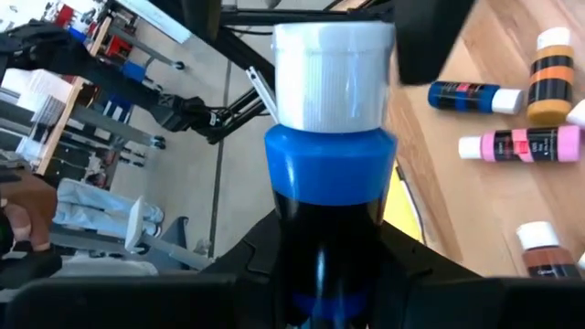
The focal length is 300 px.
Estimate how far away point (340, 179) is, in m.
0.066
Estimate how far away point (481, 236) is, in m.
0.316
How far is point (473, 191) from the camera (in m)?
0.337
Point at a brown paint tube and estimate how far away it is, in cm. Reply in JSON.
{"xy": [547, 259], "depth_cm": 25.1}
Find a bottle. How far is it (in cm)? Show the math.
Pixel: (533, 144)
Edges: (519, 129), (520, 160)
Span in pixels = sqrt((520 - 519)**2 + (160 - 129)**2) = 31 px
Physical span ~ 3.2 cm
Depth = focal length * physical span / span in pixels = 300 * 3.2 / 31 = 31.0 cm
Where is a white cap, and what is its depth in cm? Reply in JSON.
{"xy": [332, 54], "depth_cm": 5.8}
